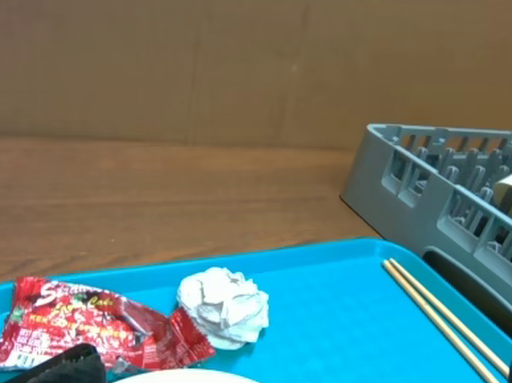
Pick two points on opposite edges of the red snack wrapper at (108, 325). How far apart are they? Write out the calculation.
True size ~ 11.3 cm
Endpoints: (5, 323), (194, 327)
Apparent size = sqrt((194 - 5)**2 + (327 - 323)**2) = 189 px
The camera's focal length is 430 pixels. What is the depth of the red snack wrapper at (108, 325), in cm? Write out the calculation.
Depth = focal length * true size / apparent size = 430 * 11.3 / 189 = 25.7 cm
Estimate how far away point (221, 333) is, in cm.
30.2
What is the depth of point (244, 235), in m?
0.45
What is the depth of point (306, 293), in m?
0.39
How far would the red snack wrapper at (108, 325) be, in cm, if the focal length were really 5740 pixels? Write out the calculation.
Depth = focal length * true size / apparent size = 5740 * 11.3 / 189 = 343.2 cm
